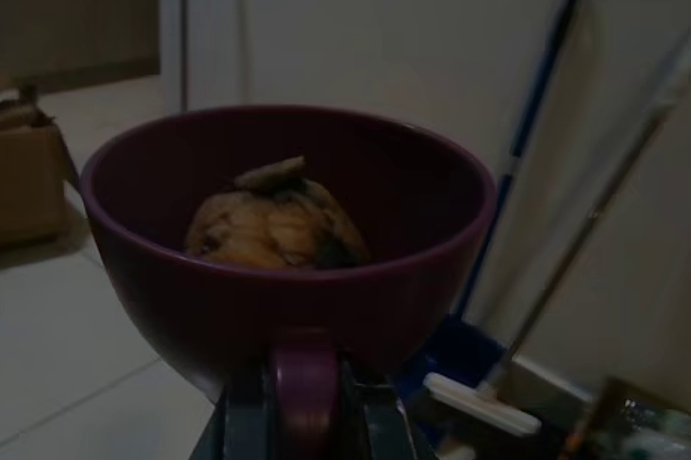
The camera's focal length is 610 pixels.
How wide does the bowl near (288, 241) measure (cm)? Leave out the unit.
8.3
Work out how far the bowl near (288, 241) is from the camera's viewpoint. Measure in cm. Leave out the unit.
13.7
